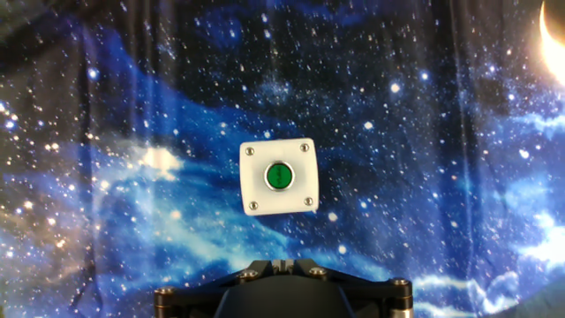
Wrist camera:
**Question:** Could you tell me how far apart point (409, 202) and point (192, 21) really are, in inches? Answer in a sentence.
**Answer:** distance from point (409, 202) to point (192, 21) is roughly 12.5 inches

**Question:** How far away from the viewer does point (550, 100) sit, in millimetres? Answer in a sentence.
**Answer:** The estimated depth of point (550, 100) from the camera is 466 millimetres.

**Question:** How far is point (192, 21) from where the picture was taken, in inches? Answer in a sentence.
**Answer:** In camera coordinates, point (192, 21) has a depth of 17.7 inches.

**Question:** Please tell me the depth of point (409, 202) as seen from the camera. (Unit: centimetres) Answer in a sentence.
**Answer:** The camera sees point (409, 202) at a depth of 45.3 centimetres.

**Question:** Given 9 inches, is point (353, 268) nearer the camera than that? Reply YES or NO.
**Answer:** NO

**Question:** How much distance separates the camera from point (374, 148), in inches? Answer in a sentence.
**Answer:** Seen from the camera, point (374, 148) lies at a depth of 17.9 inches.

